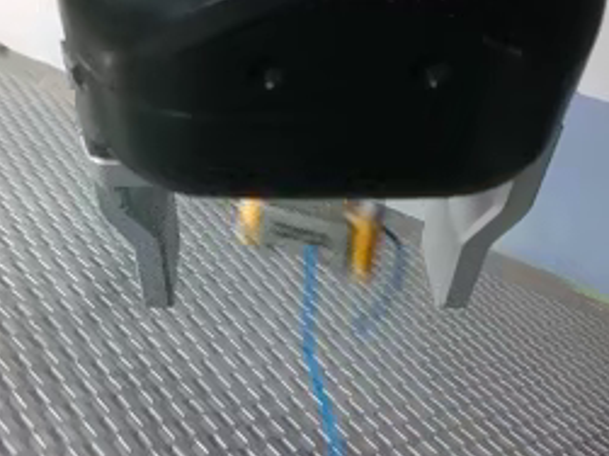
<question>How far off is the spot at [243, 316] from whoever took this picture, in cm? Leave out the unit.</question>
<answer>53.5</answer>
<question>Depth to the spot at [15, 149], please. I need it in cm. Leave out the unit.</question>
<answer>61.2</answer>
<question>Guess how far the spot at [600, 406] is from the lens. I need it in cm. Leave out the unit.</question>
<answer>61.8</answer>
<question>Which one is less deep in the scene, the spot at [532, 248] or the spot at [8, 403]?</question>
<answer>spot at [8, 403]</answer>
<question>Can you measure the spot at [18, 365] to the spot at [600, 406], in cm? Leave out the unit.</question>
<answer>45.9</answer>
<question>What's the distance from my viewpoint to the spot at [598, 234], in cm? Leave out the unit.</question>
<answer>105.0</answer>
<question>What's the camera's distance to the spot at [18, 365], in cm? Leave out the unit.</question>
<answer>41.2</answer>
